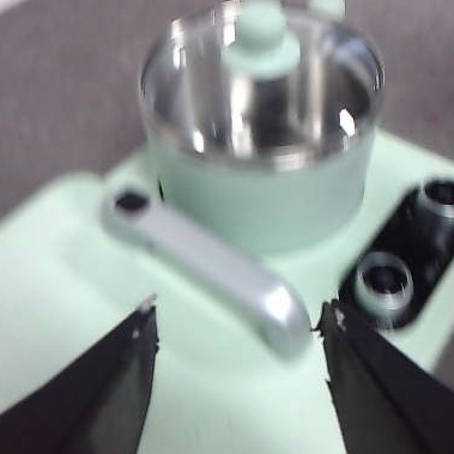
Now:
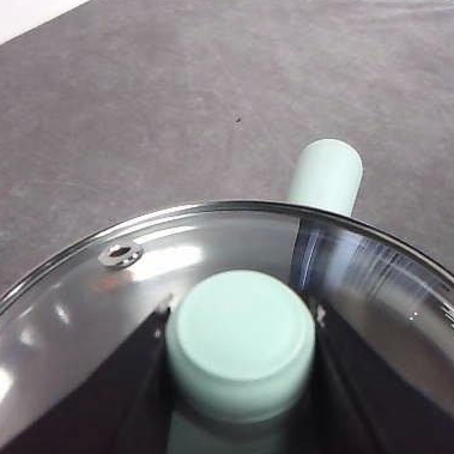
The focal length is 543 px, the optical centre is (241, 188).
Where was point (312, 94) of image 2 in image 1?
out of view
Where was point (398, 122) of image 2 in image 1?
[400, 5]
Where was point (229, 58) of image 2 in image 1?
out of view
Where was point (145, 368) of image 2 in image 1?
on the gripper
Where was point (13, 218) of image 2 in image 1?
[136, 56]
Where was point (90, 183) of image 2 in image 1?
hidden
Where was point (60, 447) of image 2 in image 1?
on the gripper
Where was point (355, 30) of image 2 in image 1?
out of view
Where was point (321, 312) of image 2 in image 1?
on the gripper
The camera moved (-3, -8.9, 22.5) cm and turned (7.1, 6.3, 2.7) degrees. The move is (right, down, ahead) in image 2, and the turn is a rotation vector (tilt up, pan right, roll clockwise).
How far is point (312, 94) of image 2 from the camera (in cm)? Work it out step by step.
Same point in image 1: out of view, so can't triangulate
Estimated depth: about 52.1 cm
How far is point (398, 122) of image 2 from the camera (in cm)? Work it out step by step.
Same point in image 1: (400, 5)
Lens distortion: small
Without the rotation = (400, 5) rotated by (-7.1, -6.3, -2.7) degrees = (326, 75)
Disparity in x = 326 - 398 = -72 px
Pixels from centre = 326 - 241 = 85 px
Depth = (focal length * move right - pixels from centre * move ahead) / disparity = (543 * (-3) - 85 * 22.5) / (-72) = (-1629 - 1912.5) / (-72) = -3541.5 / (-72) = 49.2 cm
